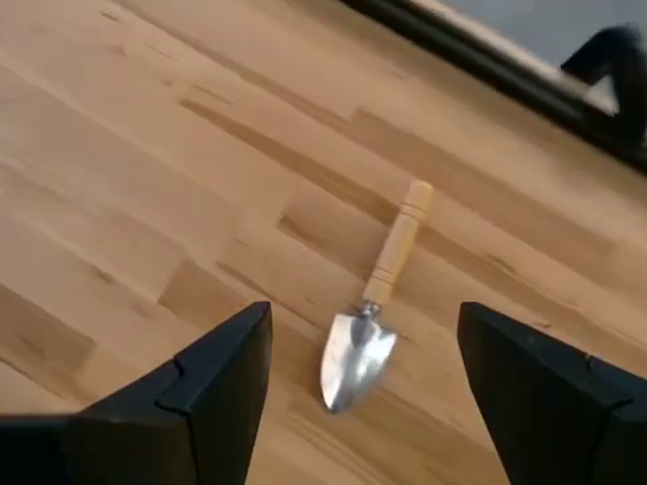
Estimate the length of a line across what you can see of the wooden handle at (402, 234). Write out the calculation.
True span: about 9.7 cm
Edge pixels: (372, 302), (426, 183)
Span in pixels = sqrt((426 - 372)^2 + (302 - 183)^2) = 131 px
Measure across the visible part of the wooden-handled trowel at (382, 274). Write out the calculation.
True span: about 17.3 cm
Edge pixels: (337, 411), (414, 181)
Span in pixels = sqrt((414 - 337)^2 + (411 - 181)^2) = 243 px
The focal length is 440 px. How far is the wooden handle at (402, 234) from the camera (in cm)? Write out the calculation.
Distance from the camera = focal length * true span / span in pixels = 440 * 9.7 / 131 = 32.6 cm
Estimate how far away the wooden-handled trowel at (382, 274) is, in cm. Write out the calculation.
Distance from the camera = focal length * true span / span in pixels = 440 * 17.3 / 243 = 31.3 cm
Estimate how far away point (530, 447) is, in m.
0.08
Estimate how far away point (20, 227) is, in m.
0.31
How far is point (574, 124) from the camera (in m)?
0.33
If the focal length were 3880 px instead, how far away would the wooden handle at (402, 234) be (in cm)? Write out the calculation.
Distance from the camera = focal length * true span / span in pixels = 3880 * 9.7 / 131 = 287.3 cm
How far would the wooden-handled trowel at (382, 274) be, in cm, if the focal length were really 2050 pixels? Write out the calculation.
Distance from the camera = focal length * true span / span in pixels = 2050 * 17.3 / 243 = 145.9 cm
